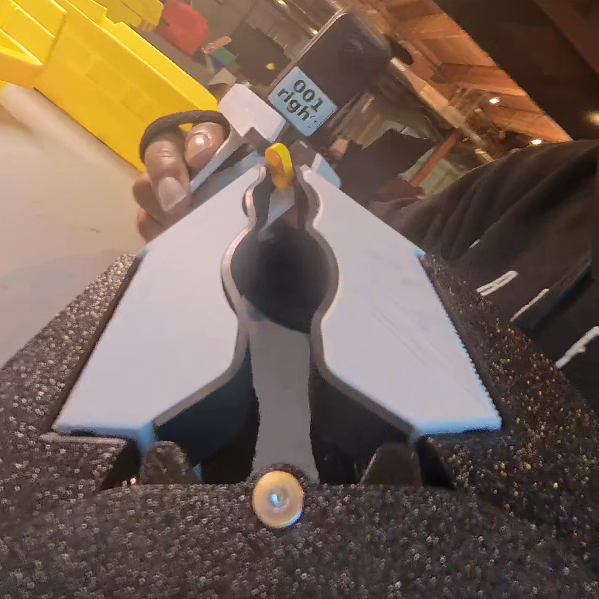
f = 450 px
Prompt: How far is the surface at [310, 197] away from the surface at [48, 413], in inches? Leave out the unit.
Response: 3.1

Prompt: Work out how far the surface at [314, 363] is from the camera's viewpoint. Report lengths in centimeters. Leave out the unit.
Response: 7.8

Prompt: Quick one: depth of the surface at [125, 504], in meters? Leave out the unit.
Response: 0.056

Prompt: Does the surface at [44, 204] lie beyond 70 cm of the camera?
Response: no

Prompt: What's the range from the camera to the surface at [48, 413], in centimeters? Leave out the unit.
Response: 6.9

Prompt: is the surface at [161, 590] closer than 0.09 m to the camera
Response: yes

